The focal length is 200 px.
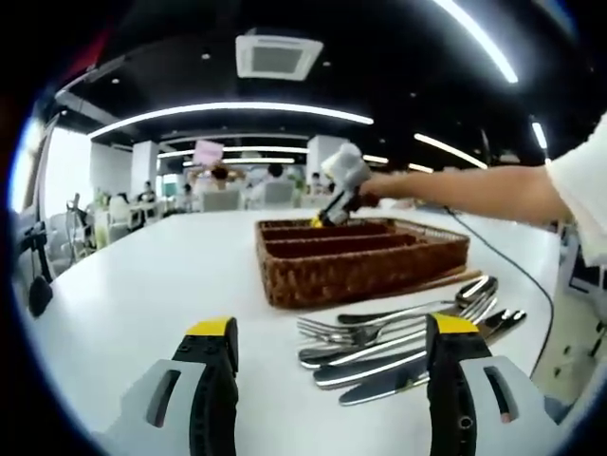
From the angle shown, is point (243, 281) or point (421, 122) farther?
point (421, 122)

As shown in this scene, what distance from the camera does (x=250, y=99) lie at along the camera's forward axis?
2814 mm

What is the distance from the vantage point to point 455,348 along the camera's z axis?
6.5 centimetres

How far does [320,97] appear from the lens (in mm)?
2825

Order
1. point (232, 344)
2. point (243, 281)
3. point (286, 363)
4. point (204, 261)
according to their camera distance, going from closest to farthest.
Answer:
point (232, 344)
point (286, 363)
point (243, 281)
point (204, 261)

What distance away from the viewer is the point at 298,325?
5.82 inches

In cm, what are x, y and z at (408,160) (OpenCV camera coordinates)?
(197.6, -171.5, 414.8)

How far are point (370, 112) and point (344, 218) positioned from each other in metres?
3.696

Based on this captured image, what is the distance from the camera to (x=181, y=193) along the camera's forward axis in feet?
9.763

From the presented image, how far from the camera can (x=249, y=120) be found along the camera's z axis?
385.8 centimetres

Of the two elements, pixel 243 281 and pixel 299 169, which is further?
pixel 299 169

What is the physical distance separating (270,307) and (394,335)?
4.71 inches

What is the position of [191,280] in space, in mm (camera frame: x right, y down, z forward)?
(-174, 61, 220)

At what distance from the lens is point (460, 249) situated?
0.279m

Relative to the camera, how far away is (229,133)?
3997 mm

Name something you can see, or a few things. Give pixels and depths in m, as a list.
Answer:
- wicker tray (360, 255): 0.206 m
- piled cutlery (407, 332): 0.148 m

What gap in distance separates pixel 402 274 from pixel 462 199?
158mm

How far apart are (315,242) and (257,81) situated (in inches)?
126.90
